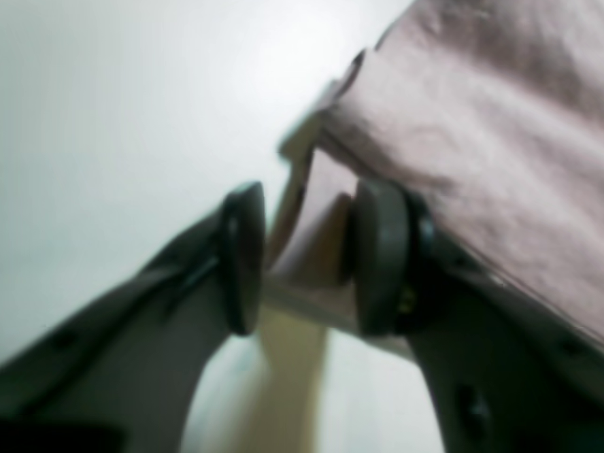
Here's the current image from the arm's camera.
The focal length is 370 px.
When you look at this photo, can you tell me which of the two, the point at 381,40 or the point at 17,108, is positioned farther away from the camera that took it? The point at 381,40
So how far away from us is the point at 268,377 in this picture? ~0.12 m
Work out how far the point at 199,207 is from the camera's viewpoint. ~0.11 m
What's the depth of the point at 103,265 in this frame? ~0.10 m
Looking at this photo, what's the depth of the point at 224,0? ~0.11 m
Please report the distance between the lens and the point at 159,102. ~0.10 m
